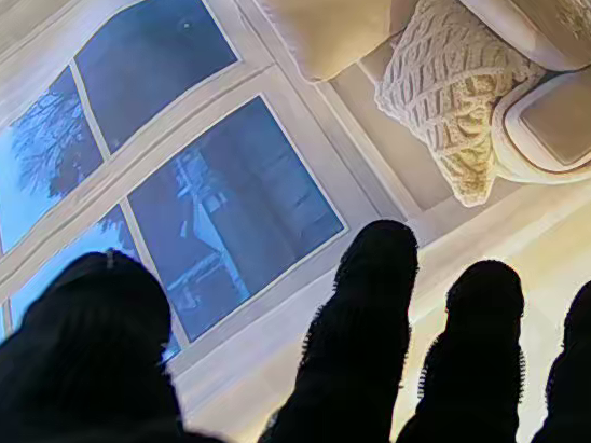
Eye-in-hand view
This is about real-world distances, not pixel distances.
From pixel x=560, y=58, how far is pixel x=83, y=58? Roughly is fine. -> 64 cm
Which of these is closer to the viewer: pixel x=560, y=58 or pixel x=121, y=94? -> pixel x=560, y=58
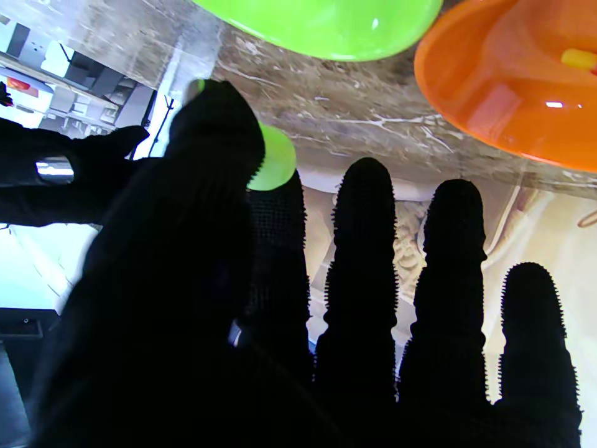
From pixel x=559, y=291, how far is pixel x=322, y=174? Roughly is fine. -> 44 cm
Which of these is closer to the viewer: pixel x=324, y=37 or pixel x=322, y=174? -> pixel x=324, y=37
